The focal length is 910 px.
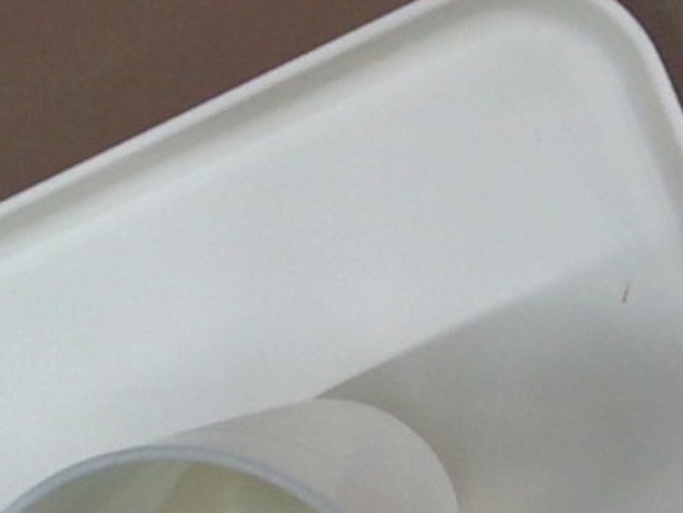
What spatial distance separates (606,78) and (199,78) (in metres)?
0.098

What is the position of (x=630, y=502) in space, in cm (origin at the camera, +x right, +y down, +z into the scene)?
(6.4, 5.4, 19.2)

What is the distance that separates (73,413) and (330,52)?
0.110 meters

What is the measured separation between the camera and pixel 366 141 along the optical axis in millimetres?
210

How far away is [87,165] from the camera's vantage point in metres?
0.223

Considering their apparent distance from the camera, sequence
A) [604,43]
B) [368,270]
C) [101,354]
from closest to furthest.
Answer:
1. [604,43]
2. [368,270]
3. [101,354]

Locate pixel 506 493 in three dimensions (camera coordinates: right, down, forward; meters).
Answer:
(0.037, 0.054, 0.201)

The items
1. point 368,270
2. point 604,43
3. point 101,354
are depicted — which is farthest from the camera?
point 101,354

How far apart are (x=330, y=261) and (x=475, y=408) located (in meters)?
0.048

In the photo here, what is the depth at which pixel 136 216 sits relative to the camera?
0.230 m

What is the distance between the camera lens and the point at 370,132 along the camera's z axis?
0.689 ft

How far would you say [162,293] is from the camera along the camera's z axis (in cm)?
22.8

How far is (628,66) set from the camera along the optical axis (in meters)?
0.187

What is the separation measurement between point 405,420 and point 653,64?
0.096 metres

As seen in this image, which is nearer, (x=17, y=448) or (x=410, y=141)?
(x=410, y=141)

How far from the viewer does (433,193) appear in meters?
0.205

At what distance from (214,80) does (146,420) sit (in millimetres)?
84

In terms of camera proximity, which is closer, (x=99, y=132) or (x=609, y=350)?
(x=609, y=350)

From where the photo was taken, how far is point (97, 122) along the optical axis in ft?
0.776

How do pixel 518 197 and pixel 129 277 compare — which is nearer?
pixel 518 197

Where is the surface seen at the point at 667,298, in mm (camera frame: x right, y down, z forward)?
(71, 9, 189)

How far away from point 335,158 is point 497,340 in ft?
0.184

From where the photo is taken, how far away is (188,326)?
0.226 metres
